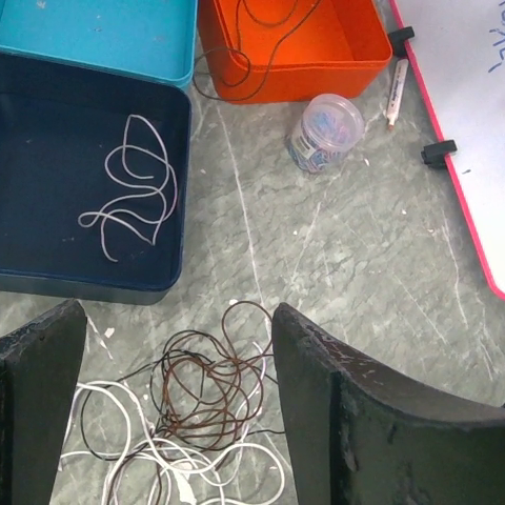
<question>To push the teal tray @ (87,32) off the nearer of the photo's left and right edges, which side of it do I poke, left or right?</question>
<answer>right</answer>
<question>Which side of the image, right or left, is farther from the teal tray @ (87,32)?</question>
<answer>right</answer>
